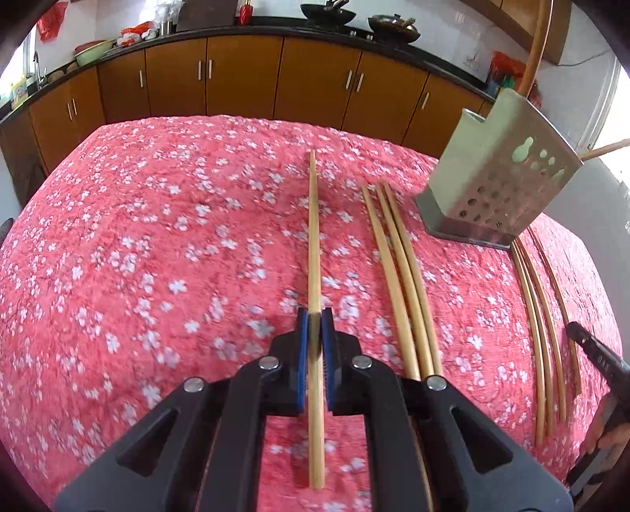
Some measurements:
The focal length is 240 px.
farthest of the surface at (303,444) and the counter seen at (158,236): counter seen at (158,236)
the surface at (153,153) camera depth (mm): 201
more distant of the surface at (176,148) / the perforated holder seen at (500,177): surface at (176,148)
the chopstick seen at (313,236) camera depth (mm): 162
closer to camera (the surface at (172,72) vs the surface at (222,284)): surface at (222,284)
